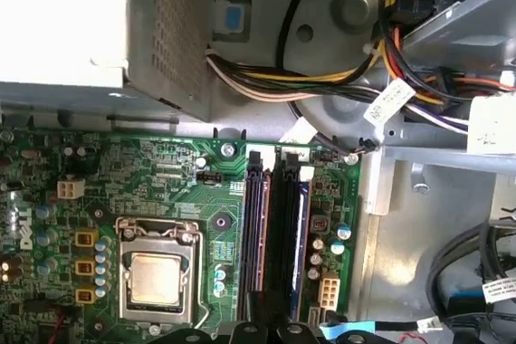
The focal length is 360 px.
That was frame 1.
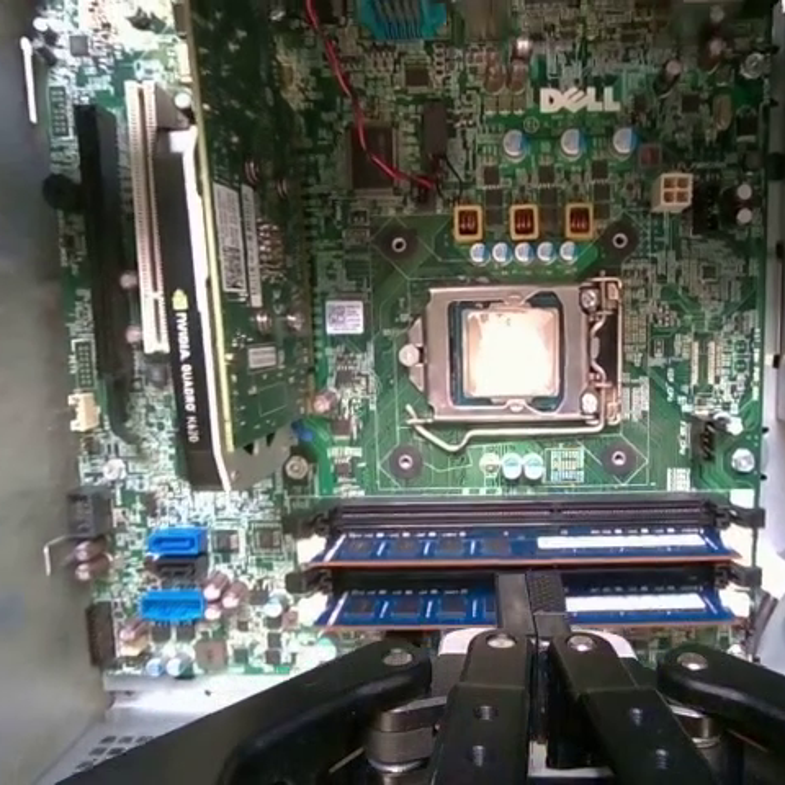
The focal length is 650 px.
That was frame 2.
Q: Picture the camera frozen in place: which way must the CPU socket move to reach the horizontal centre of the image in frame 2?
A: Left
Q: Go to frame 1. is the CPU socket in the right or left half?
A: Left
